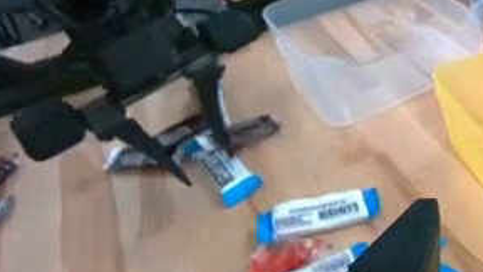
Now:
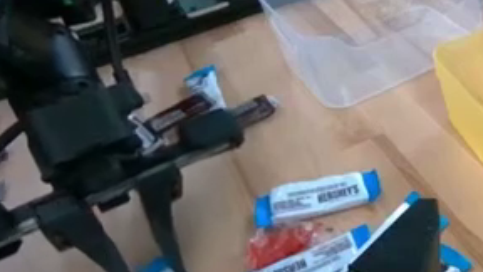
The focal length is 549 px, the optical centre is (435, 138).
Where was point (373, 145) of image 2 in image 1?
[373, 163]
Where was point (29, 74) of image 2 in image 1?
moved
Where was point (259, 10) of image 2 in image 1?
[264, 29]
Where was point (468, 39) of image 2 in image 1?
[468, 61]
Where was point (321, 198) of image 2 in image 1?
[321, 216]
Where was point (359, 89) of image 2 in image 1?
[361, 108]
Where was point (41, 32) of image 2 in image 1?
moved
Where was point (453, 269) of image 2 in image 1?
out of view
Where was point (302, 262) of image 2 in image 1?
out of view
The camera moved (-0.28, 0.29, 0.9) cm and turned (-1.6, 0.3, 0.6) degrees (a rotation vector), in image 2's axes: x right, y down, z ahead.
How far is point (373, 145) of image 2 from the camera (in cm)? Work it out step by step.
Match in image 1: (373, 163)
Lens distortion: small
Corrected for the turn = (373, 163) rotated by (1.6, -0.3, -0.6) degrees = (370, 148)
Shift in x = 370 - 373 = -3 px, too small to triangulate
Estimated depth ≈ 45.8 cm
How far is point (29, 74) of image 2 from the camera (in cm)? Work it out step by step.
Match in image 1: it moved, so can't triangulate
Estimated depth ≈ 32.6 cm
